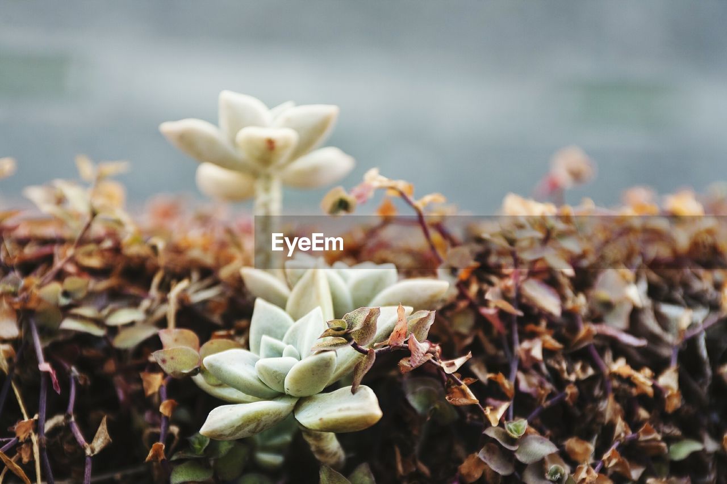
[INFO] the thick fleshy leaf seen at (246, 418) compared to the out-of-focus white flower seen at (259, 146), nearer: The thick fleshy leaf.
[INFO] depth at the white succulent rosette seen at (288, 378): 21.1 cm.
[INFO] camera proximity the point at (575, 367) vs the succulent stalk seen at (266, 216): The point at (575, 367).
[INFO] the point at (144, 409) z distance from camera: 25.7 cm.
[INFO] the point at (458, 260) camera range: 27.3 cm.
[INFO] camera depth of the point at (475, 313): 27.2 cm.
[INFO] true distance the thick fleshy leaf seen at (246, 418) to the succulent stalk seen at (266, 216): 11.3 cm.
